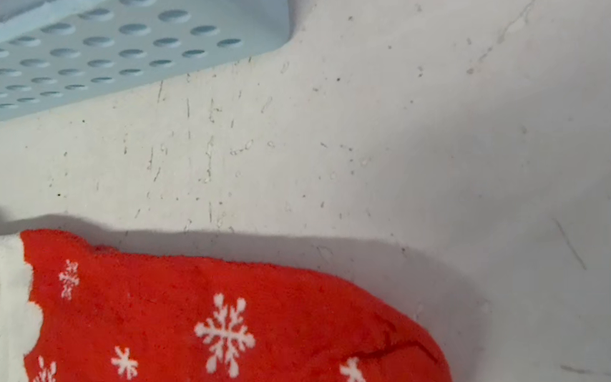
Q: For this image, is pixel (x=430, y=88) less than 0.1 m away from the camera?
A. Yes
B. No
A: B.
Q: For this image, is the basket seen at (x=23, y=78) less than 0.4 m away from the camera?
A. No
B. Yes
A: B.
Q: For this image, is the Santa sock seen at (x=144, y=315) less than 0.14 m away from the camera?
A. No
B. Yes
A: A.
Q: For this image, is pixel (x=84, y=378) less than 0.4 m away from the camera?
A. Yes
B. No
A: A.
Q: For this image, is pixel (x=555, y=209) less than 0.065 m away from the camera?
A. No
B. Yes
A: A.
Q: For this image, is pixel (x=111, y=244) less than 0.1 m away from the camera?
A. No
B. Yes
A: A.
